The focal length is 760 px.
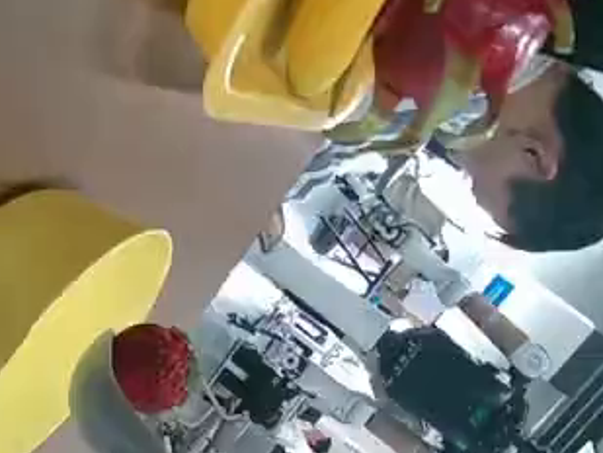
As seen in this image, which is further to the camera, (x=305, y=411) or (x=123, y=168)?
(x=305, y=411)

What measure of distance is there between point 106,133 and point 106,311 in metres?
0.078

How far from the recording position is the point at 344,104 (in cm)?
40.6

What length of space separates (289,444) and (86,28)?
23.390ft

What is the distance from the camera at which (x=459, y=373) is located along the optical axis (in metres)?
2.155

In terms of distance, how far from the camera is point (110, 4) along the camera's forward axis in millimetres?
249

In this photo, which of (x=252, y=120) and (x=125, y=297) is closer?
(x=125, y=297)

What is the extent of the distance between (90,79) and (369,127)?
0.184 meters

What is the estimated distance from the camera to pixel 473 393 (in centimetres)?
213.6

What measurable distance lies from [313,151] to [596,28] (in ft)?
0.971

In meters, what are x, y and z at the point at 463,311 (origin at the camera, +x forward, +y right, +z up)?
(2.229, 0.467, -0.251)

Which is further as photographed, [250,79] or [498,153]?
[498,153]

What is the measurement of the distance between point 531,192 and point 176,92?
709 mm

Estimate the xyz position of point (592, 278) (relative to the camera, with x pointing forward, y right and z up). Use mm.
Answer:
(6897, 2565, -474)

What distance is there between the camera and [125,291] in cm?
32.2

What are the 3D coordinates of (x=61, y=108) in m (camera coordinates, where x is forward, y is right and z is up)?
(0.262, -0.084, 0.041)

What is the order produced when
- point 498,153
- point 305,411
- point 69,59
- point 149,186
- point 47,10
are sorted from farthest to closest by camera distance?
point 305,411 > point 498,153 > point 149,186 > point 69,59 > point 47,10

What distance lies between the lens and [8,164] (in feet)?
0.829

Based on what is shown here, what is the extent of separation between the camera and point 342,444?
7172 millimetres

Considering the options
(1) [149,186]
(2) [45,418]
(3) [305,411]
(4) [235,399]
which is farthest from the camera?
(3) [305,411]

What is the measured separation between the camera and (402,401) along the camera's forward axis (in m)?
2.197

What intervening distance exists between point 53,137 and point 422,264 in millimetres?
2098

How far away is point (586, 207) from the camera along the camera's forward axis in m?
0.949
